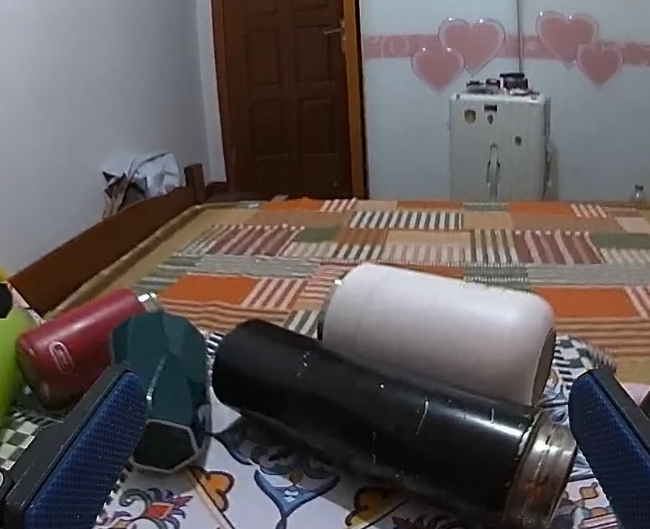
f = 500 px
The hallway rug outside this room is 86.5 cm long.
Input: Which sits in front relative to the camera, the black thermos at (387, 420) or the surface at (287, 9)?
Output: The black thermos at (387, 420)
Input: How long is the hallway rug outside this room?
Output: The hallway rug is 86.5 cm long.
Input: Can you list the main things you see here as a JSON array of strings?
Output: ["black cylindrical flask", "white rounded container", "red bottle", "dark teal faceted object", "patchwork bedspread", "white suitcase", "brown door"]
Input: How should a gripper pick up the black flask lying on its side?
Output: Grip it firmly across its rounded body near the middle so it doesn't roll or tip.
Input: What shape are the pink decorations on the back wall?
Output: They are heart-shaped.
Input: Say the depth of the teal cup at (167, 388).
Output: Approx. 10.5 inches
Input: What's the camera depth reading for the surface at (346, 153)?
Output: Approx. 110.5 inches
